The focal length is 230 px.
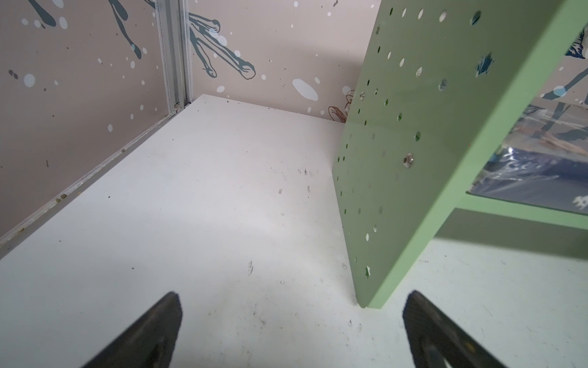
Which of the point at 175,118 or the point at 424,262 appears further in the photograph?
the point at 175,118

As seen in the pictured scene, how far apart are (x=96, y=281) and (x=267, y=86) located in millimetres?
431

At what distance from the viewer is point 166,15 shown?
0.399 m

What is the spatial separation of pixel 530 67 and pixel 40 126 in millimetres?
408

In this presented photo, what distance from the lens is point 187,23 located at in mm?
430

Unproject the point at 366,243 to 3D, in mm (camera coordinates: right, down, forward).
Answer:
(62, 47, 198)

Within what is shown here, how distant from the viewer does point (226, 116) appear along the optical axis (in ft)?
1.407

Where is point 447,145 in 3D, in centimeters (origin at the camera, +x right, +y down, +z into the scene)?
(7.9, -1.9, 11.7)

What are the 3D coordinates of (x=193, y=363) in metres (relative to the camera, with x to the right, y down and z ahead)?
(-0.065, 0.107, 0.151)

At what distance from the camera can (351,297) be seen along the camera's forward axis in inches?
8.06

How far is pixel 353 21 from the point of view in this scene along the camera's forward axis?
0.427m

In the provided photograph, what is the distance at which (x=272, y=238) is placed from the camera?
0.235 metres

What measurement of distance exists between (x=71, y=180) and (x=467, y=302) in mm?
478

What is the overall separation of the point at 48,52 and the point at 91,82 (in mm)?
59

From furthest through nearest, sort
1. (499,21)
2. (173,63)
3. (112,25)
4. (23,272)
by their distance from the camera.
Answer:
(173,63) → (112,25) → (23,272) → (499,21)

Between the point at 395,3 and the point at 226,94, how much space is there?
0.396 metres

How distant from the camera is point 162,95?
46.1cm

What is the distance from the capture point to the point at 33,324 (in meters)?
0.149

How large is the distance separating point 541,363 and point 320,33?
1.655ft

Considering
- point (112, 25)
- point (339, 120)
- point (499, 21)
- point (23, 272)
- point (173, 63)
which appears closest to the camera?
point (499, 21)

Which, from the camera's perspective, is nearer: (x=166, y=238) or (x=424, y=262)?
(x=166, y=238)

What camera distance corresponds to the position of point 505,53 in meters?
0.091

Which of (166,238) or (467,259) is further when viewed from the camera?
(467,259)
